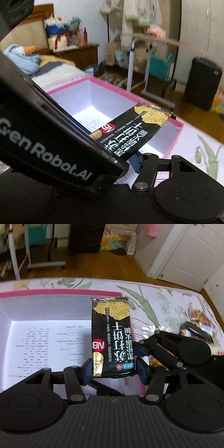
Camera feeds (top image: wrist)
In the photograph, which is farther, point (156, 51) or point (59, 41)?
point (156, 51)

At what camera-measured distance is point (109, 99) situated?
39.7cm

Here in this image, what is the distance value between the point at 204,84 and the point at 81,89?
4.313ft

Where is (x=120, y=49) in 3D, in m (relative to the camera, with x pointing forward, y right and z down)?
(1.481, 0.119, -0.782)

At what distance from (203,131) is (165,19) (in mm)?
1351

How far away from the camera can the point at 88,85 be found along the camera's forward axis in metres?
0.397

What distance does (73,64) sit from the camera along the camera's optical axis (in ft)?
3.374

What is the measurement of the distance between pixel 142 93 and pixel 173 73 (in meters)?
0.510

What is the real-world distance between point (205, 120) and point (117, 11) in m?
1.637

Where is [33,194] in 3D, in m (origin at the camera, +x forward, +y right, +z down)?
(0.040, -0.034, 0.036)

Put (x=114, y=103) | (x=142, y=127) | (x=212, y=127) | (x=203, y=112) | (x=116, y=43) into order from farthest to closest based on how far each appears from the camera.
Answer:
1. (x=116, y=43)
2. (x=203, y=112)
3. (x=212, y=127)
4. (x=114, y=103)
5. (x=142, y=127)

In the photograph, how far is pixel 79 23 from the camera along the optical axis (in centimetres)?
114.6

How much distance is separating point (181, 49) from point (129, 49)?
634mm

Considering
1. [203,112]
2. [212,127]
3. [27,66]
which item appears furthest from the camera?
[203,112]

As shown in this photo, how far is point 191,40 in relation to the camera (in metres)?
1.087

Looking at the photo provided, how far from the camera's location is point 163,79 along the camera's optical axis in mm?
1409

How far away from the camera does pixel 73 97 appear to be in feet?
1.225

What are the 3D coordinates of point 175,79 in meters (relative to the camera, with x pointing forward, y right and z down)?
(1.413, 0.791, -0.401)

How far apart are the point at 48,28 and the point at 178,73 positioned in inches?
60.18

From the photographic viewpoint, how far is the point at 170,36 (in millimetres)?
1296

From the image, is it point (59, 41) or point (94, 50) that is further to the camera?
point (94, 50)

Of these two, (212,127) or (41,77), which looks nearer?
(41,77)

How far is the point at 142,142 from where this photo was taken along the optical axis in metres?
0.134
